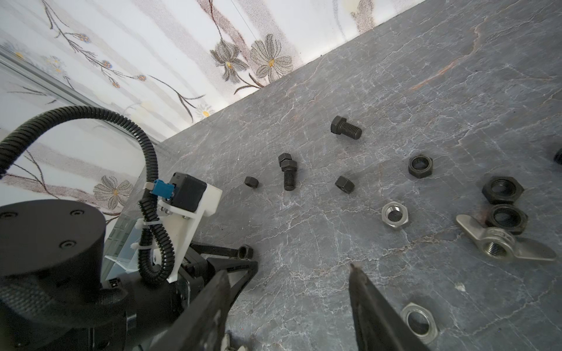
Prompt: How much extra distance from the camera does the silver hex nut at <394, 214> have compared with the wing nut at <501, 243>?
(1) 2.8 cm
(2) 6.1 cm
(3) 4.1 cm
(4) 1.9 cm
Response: (2) 6.1 cm

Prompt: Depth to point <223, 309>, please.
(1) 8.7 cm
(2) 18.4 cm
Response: (1) 8.7 cm

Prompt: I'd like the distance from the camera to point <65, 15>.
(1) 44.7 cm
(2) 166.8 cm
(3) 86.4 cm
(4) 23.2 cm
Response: (1) 44.7 cm

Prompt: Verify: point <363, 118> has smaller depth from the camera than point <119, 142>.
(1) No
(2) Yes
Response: (2) Yes

